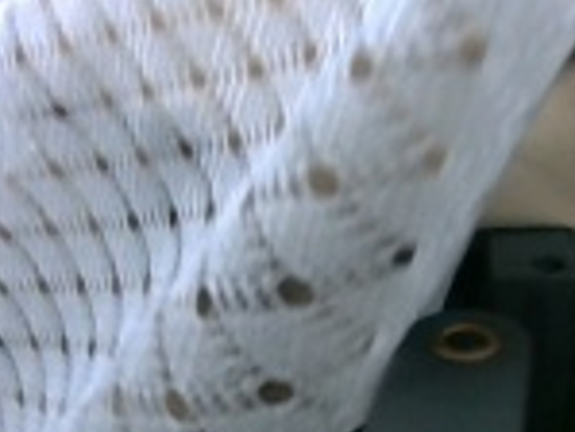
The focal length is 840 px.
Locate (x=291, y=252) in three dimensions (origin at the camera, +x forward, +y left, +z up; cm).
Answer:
(8.5, -0.1, -0.4)

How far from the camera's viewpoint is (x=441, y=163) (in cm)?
8.1

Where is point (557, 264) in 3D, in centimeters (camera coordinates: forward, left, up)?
(7.9, -2.6, -0.5)

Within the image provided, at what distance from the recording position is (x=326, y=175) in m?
0.082

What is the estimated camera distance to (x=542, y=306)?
76 mm

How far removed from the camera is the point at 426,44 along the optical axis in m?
0.076

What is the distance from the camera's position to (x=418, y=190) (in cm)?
8.2

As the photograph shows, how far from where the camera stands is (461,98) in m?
0.079

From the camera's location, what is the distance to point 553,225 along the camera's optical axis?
0.281ft

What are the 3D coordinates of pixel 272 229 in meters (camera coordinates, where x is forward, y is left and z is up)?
(0.085, 0.001, -0.001)

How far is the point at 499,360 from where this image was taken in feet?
0.221

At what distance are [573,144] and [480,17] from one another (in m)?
0.021

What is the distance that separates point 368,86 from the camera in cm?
7.9
